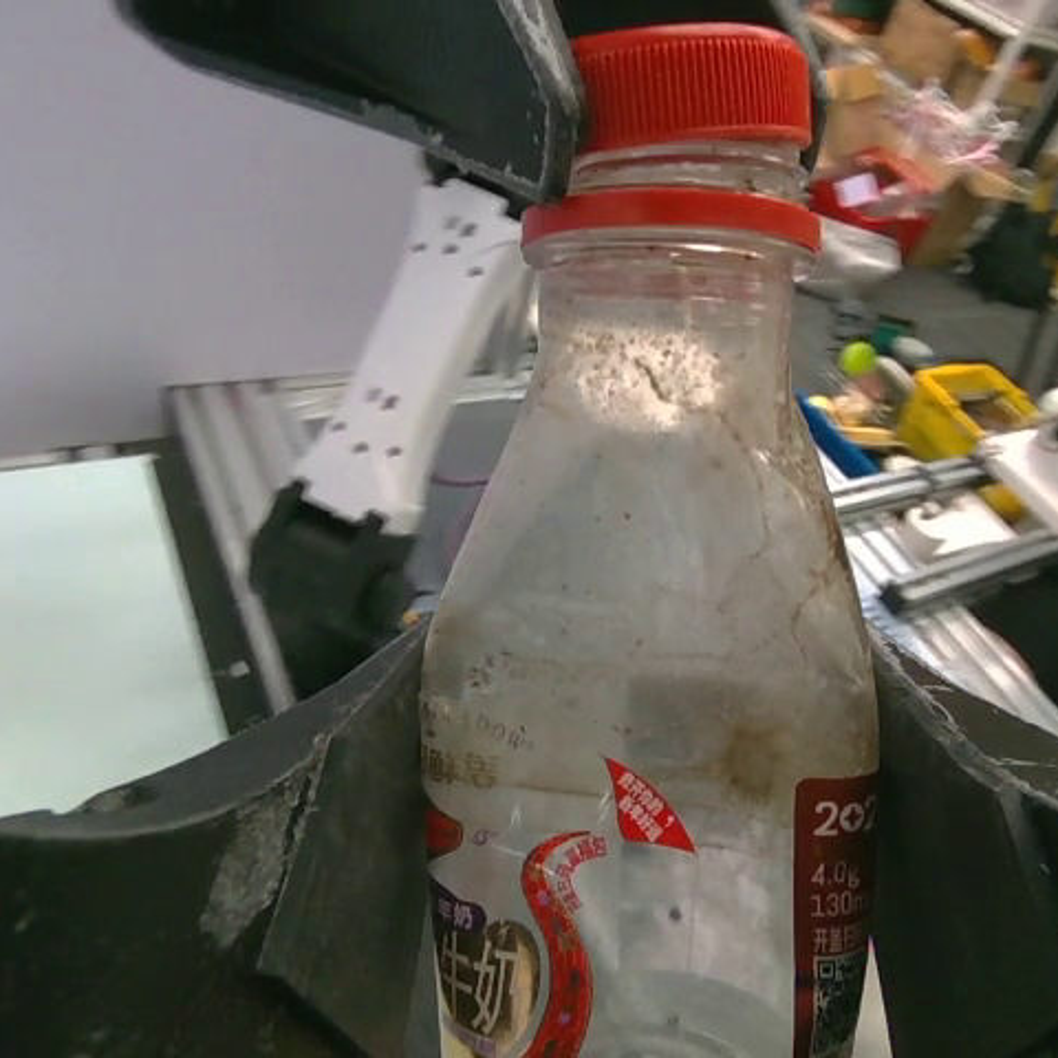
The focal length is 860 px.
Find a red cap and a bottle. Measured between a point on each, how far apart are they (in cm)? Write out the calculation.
Red cap: pixel (662, 82), depth ≈ 10.0 cm
Bottle: pixel (646, 695), depth ≈ 10.6 cm
Offset across the image ≈ 7.3 cm
Depth offset = 10.6 − 10.0 = 0.6 cm
Total distance = √(offset across the image² + depth offset²) = √(7.3² + 0.6²) = 7.3 cm
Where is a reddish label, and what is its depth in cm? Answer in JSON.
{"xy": [834, 825], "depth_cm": 11.0}
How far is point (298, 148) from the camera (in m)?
0.637
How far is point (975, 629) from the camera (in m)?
0.813
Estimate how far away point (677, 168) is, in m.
0.105
